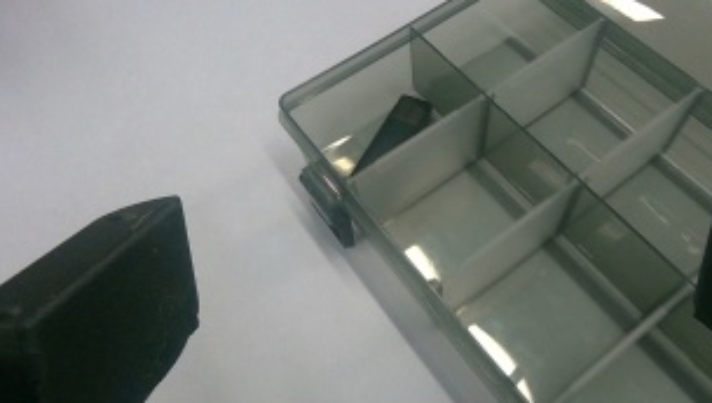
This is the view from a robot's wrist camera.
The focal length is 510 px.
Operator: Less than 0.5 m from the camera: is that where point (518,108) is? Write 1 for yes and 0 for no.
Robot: 1
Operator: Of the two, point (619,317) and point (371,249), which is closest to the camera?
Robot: point (619,317)
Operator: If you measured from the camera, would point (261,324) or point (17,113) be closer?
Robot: point (261,324)
